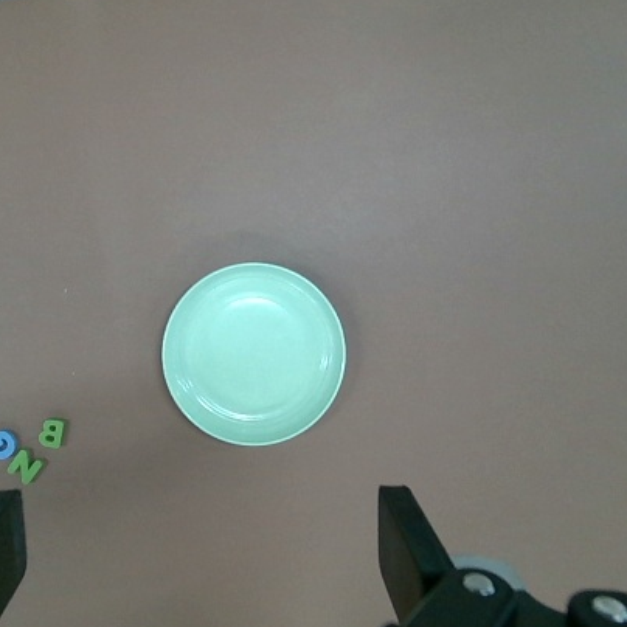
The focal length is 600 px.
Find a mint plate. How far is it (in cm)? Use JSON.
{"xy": [253, 353], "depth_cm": 67.0}
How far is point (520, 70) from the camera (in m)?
0.671
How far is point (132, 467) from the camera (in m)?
0.673
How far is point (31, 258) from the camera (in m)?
0.672
